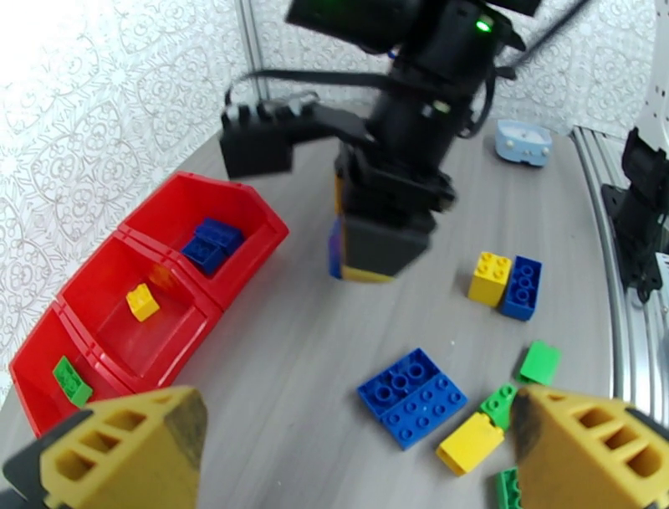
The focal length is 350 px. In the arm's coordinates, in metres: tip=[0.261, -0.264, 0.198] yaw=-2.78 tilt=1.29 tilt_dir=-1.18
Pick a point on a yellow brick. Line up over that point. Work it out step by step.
Yellow brick: pixel (470, 444)
Spot straight below the gripper: (378, 485)
Offset right in the picture ≈ 0.069 m
Offset up in the picture ≈ 0.020 m
Picture right, in the arm's axes = (cos(yaw), sin(yaw)) = (cos(-2.78), sin(-2.78)) = (-0.935, -0.354)
Picture up, in the arm's axes = (-sin(yaw), cos(yaw)) = (0.354, -0.935)
Move = offset right * picture right + offset up * picture up = 0.069 * (-0.935, -0.354) + 0.020 * (0.354, -0.935) = (-0.057, -0.043) m
New position = tip + move = (0.261, -0.264) + (-0.057, -0.043) = (0.204, -0.307) m
Length of the move = sqrt((-0.057)^2 + (-0.043)^2) = 0.071 m
Already lined up (within 0.02 m)? 0.071 >= 0.02, so no
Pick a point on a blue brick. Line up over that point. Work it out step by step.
Blue brick: pixel (410, 396)
Spot straight below the gripper: (378, 485)
Offset right in the picture ≈ 0.028 m
Offset up in the picture ≈ 0.069 m
Picture right, in the arm's axes = (cos(yaw), sin(yaw)) = (cos(-2.78), sin(-2.78)) = (-0.935, -0.354)
Picture up, in the arm's axes = (-sin(yaw), cos(yaw)) = (0.354, -0.935)
Move = offset right * picture right + offset up * picture up = 0.028 * (-0.935, -0.354) + 0.069 * (0.354, -0.935) = (-0.002, -0.074) m
New position = tip + move = (0.261, -0.264) + (-0.002, -0.074) = (0.259, -0.338) m
Length of the move = sqrt((-0.002)^2 + (-0.074)^2) = 0.074 m
Already lined up (within 0.02 m)? 0.074 >= 0.02, so no
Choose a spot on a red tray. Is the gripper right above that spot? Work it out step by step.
Red tray: pixel (163, 223)
Spot straight below the gripper: (378, 485)
Offset right in the picture ≈ -0.262 m
Offset up in the picture ≈ 0.285 m
Picture right, in the arm's axes = (cos(yaw), sin(yaw)) = (cos(-2.78), sin(-2.78)) = (-0.935, -0.354)
Picture up, in the arm's axes = (-sin(yaw), cos(yaw)) = (0.354, -0.935)
Move = offset right * picture right + offset up * picture up = -0.262 * (-0.935, -0.354) + 0.285 * (0.354, -0.935) = (0.346, -0.174) m
New position = tip + move = (0.261, -0.264) + (0.346, -0.174) = (0.607, -0.438) m
Length of the move = sqrt(0.346^2 + (-0.174)^2) = 0.387 m
Lined up (within 0.02 m)? 0.387 >= 0.02, so no
